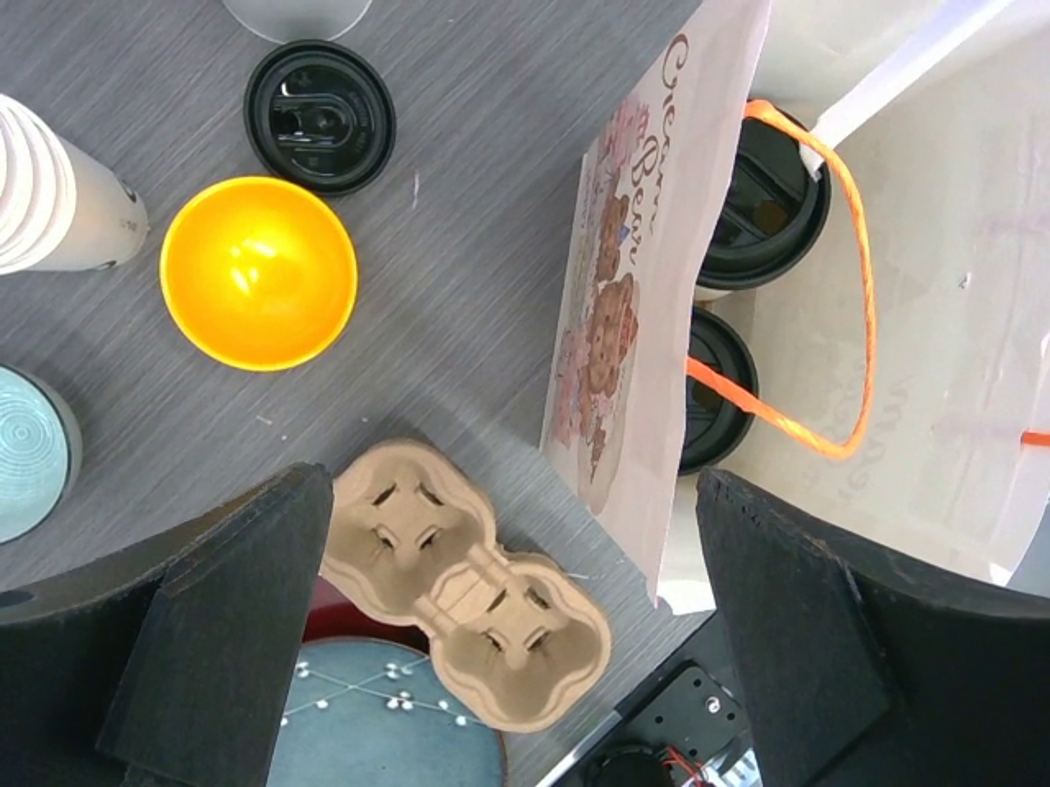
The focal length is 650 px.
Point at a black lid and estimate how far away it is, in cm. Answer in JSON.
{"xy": [319, 105], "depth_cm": 37.7}
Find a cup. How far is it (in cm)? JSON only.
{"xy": [86, 222], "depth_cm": 33.0}
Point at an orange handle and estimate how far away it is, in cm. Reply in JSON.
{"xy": [760, 110], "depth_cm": 18.4}
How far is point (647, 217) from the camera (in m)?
0.245
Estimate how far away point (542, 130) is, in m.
0.437
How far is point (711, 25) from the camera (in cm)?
21.7
